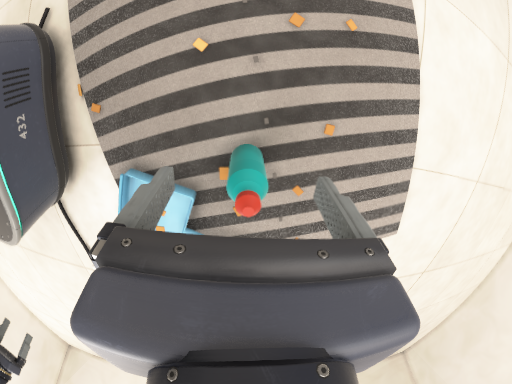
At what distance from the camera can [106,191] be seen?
0.471 meters

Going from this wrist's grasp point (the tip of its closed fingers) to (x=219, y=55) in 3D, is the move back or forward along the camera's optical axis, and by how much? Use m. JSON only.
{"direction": "forward", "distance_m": 0.168}

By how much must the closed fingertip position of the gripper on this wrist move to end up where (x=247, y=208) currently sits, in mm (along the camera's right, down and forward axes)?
(-3, 29, 116)

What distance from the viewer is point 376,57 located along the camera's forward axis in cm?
33.3

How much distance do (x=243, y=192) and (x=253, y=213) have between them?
0.032 m

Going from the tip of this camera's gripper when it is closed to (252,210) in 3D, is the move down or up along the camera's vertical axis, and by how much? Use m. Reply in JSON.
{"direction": "down", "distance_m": 0.032}

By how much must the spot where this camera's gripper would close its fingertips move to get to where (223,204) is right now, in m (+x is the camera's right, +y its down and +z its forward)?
(-0.068, 0.036, 0.332)

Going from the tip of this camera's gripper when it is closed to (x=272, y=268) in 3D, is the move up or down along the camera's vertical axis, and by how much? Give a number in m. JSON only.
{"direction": "down", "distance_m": 0.032}

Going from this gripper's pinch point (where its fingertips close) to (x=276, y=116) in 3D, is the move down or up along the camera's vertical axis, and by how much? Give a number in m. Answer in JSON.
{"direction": "up", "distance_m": 0.138}

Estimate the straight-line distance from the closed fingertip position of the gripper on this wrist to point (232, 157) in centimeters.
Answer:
24.2

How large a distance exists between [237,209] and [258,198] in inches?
1.27

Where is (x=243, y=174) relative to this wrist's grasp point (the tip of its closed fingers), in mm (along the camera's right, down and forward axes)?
(-11, -18, 152)

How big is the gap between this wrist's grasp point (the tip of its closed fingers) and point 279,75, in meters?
0.288

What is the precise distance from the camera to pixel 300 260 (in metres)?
0.070

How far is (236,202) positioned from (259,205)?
3.1 centimetres

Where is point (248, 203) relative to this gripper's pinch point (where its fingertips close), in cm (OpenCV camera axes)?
(-0.2, 2.2, 11.8)

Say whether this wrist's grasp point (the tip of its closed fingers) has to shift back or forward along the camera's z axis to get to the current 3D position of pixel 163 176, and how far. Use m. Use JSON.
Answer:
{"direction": "back", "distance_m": 0.025}

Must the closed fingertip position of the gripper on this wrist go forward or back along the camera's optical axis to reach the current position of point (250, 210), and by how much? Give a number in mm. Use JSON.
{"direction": "forward", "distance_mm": 118}

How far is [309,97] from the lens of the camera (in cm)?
38.0

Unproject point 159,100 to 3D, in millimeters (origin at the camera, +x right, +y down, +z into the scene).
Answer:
(-188, -178, 365)
